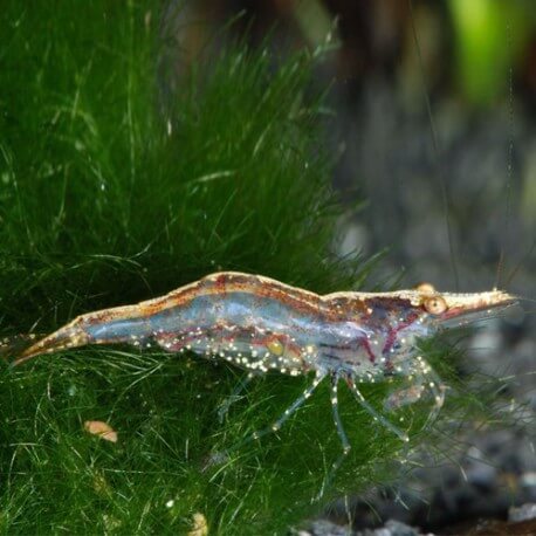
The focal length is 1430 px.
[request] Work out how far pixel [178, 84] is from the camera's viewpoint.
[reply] roughly 10.3 cm
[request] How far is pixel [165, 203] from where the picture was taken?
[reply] roughly 8.9 cm
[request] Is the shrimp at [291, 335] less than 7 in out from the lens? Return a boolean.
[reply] true
